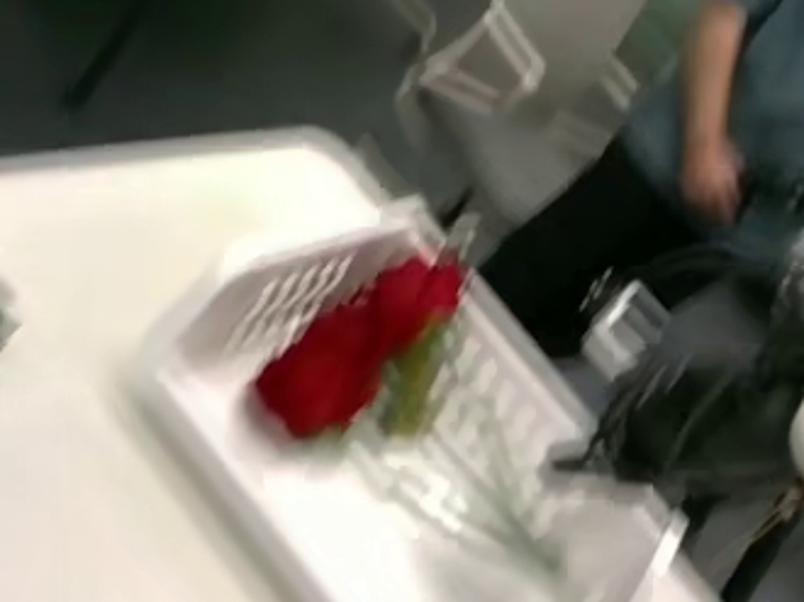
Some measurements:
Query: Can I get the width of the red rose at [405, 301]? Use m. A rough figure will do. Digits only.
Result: 0.06
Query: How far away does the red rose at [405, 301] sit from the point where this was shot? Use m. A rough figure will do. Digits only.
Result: 0.76
